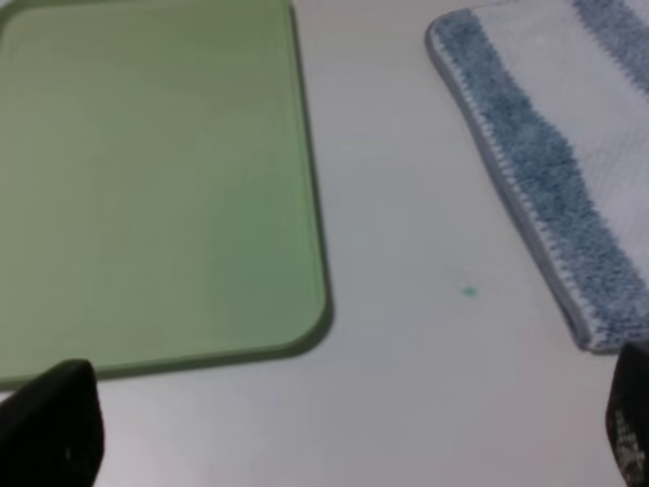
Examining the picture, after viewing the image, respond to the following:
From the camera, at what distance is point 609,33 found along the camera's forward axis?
0.534 meters

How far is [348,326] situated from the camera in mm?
394

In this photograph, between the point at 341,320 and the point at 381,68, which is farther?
the point at 381,68

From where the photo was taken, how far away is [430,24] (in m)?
0.559

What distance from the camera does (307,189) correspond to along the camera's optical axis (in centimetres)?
45.7

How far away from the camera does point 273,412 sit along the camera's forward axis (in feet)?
1.187

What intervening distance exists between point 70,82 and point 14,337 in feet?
0.778

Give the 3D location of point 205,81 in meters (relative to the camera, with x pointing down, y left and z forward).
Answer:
(-0.135, 0.101, 0.524)

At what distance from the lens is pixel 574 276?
40.5cm

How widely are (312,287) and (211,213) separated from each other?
0.096 meters

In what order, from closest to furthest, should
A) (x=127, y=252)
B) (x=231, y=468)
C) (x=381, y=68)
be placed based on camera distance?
(x=231, y=468), (x=127, y=252), (x=381, y=68)

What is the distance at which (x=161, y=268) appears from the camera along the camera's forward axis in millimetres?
417

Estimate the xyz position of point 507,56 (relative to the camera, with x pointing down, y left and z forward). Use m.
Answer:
(-0.158, -0.157, 0.533)

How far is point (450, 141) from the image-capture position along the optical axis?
486 millimetres

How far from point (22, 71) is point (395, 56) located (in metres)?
0.322

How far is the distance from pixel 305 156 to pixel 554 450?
0.264m

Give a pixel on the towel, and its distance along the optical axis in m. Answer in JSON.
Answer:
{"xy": [548, 152], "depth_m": 0.461}

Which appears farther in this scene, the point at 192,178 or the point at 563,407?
the point at 192,178

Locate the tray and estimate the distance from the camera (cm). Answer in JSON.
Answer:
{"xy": [153, 172], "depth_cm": 46.6}
